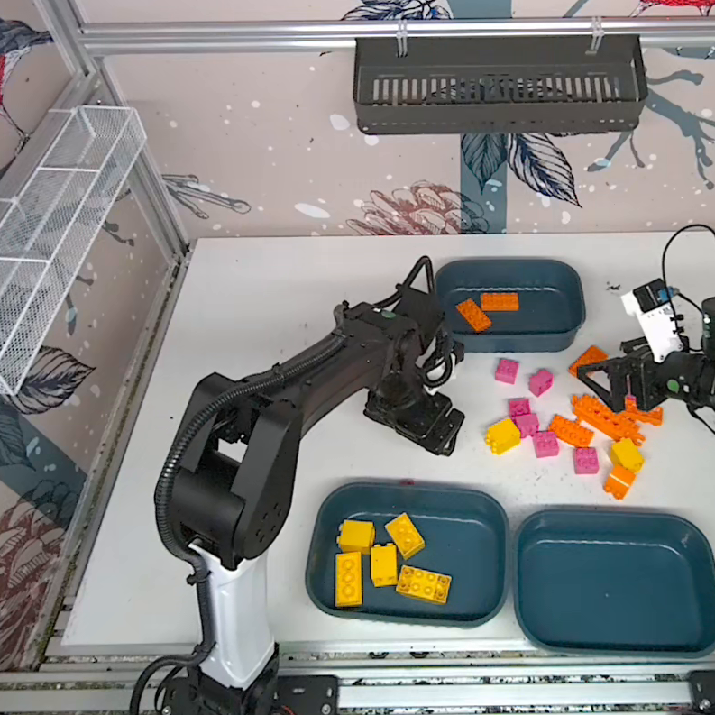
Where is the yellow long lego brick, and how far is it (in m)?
(348, 566), 0.849 m
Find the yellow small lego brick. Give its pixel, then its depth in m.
(627, 454), 0.942 m
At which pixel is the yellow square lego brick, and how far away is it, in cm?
(505, 437), 95.8 cm
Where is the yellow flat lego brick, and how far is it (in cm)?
(401, 530), 87.4 cm
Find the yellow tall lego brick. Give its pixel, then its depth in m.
(384, 557), 0.839 m
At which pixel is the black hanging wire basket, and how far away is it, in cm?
(502, 87), 109.0 cm
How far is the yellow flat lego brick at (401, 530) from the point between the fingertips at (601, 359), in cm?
35.1
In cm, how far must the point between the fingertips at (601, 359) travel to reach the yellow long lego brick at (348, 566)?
42.7
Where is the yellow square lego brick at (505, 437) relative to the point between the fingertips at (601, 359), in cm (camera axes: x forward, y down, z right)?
8.8, 12.3, -12.1
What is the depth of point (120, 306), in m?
1.173
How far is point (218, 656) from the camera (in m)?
0.610
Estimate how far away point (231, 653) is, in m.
0.604
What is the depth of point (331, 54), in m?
1.029
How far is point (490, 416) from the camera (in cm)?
99.4
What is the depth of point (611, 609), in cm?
81.3
